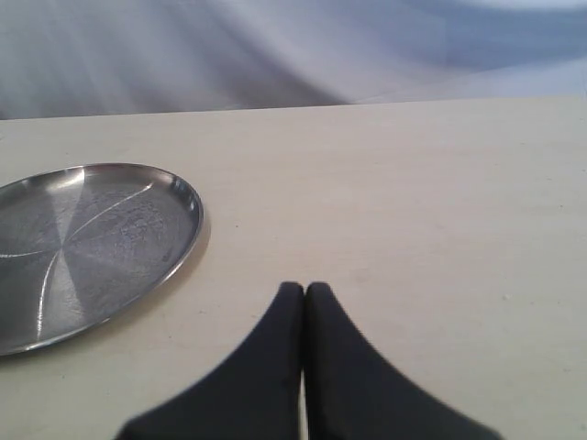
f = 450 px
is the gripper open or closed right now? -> it looks closed, with just a thin line between the two fingers.
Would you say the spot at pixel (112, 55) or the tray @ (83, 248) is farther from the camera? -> spot at pixel (112, 55)
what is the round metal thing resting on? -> it's resting on a pale table.
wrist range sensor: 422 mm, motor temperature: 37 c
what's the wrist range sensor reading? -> the wrist range sensor reads 422 mm.
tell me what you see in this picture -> a shiny silver metal tray sits at the left of a pale, mostly bare tabletop, with a dark gripper poking in from the bottom and a blurry whitish-blue backdrop behind.
